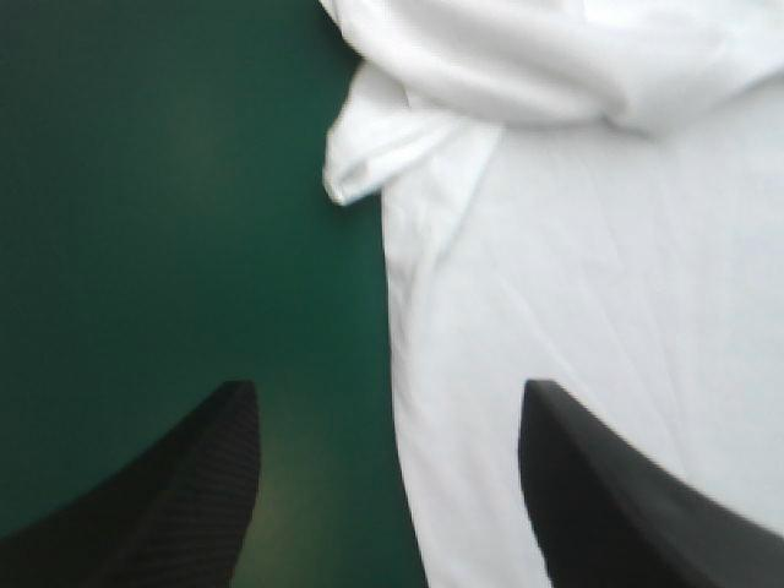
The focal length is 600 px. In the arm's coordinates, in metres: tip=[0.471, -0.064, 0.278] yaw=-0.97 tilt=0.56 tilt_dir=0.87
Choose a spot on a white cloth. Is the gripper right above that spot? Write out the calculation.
White cloth: at (576, 158)
Where the gripper would land: (455, 388)
Error right in the image ≈ 0.068 m
Error up in the image ≈ 0.117 m
Image right, in the arm's axes = (cos(yaw), sin(yaw)) = (cos(-0.97), sin(-0.97)) = (0.565, -0.825)
Image up, in the arm's axes = (-sin(yaw), cos(yaw)) = (0.825, 0.565)
Move = error right × image right + error up × image up = 0.068 × (0.565, -0.825) + 0.117 × (0.825, 0.565) = (0.135, 0.010) m
Goal = tip + move = (0.471, -0.064) + (0.135, 0.010) = (0.606, -0.054) m
Length of the move = √(0.135² + 0.010²) = 0.135 m
Lined up (within 0.02 m)? 0.135 ≥ 0.02, so no
